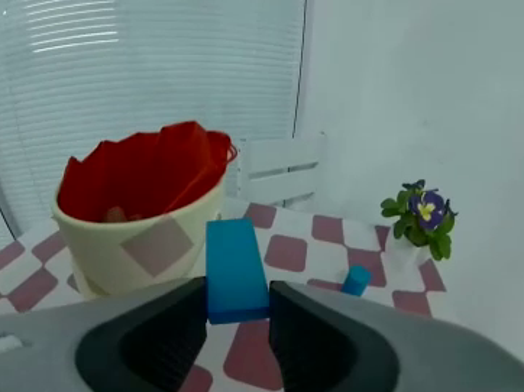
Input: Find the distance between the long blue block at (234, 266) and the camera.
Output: Roughly 11cm.
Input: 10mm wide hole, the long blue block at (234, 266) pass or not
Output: no
